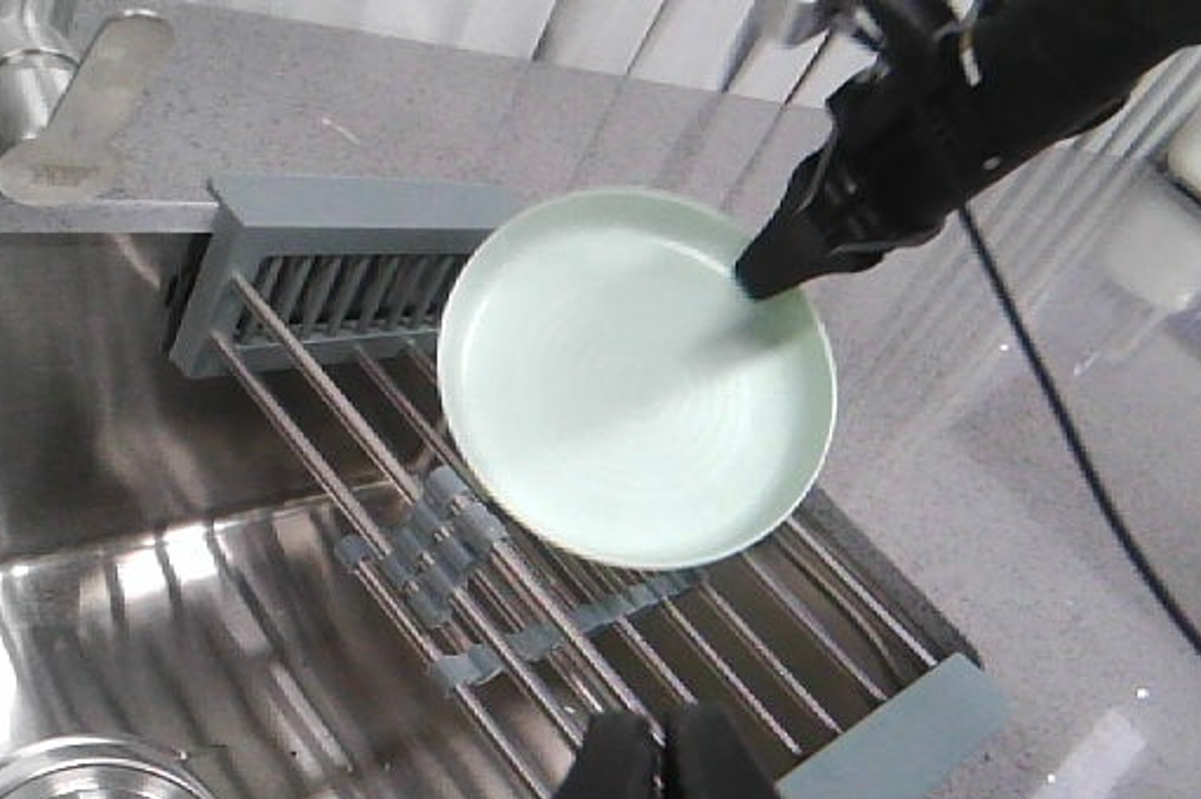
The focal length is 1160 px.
The breadth of the plate is about 16.9 centimetres.
The plate and the faucet differ in depth, and the closer of them is the faucet.
